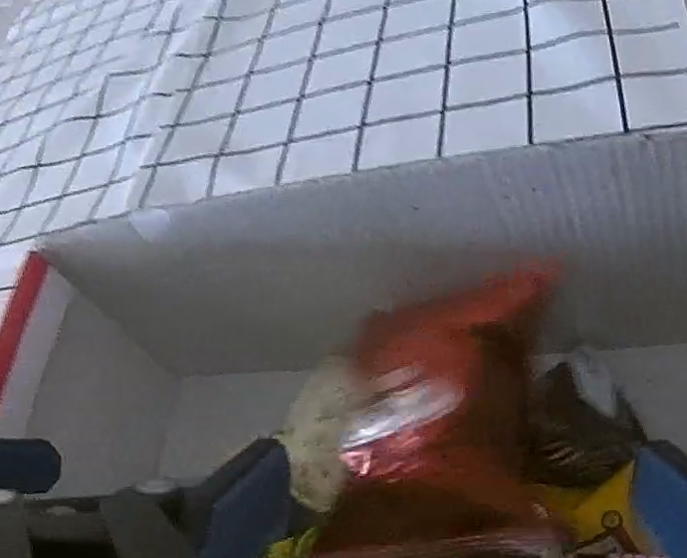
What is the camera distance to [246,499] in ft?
0.39

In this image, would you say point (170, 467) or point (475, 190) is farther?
point (170, 467)

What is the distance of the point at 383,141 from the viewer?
39.3cm

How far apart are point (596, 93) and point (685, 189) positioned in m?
0.17

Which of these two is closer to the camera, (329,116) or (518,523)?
(518,523)

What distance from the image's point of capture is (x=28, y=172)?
54.6 centimetres

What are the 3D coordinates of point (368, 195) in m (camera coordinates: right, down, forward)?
(0.007, -0.025, 0.225)

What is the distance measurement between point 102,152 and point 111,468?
10.93 inches

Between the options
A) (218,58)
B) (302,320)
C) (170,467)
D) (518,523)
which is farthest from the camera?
(218,58)

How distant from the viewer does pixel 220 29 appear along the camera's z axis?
1.781 feet

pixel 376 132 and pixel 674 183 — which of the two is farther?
pixel 376 132

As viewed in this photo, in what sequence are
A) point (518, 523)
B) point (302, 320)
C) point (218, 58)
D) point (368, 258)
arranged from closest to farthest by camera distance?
point (518, 523), point (368, 258), point (302, 320), point (218, 58)

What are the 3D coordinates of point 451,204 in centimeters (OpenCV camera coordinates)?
(3.2, -2.2, 22.0)

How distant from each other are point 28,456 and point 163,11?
49.1 centimetres

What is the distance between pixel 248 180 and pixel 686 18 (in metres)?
0.26

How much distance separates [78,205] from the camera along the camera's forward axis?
48.6 cm

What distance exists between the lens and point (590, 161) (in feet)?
0.63

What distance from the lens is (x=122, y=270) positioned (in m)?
0.28

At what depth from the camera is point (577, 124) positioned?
1.124ft

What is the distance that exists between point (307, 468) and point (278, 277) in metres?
0.07

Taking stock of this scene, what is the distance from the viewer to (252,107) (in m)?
0.46

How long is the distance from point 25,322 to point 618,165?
0.22m

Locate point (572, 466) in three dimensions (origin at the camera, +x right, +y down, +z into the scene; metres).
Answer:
(0.073, 0.061, 0.226)
